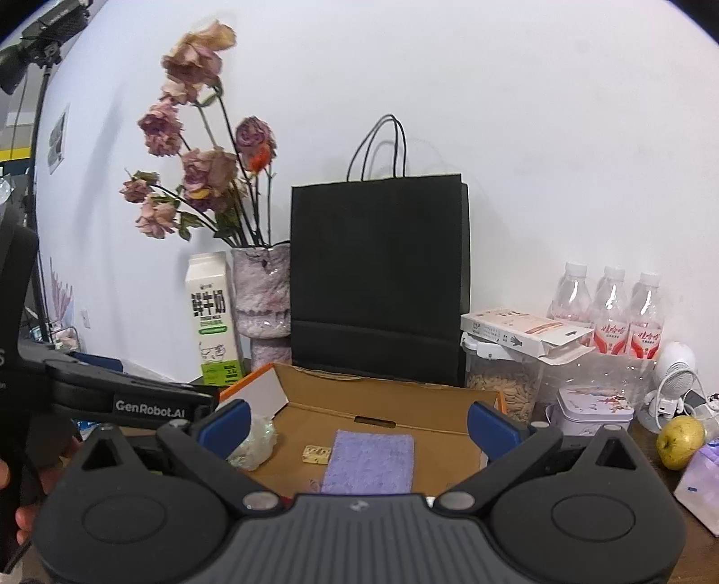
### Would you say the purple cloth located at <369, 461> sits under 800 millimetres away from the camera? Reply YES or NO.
YES

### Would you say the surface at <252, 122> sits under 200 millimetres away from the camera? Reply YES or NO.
NO

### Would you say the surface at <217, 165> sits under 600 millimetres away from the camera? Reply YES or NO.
YES

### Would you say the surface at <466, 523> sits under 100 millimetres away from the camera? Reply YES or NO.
YES

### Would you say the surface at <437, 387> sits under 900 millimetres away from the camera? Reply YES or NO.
YES

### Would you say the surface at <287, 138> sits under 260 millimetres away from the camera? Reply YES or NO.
NO

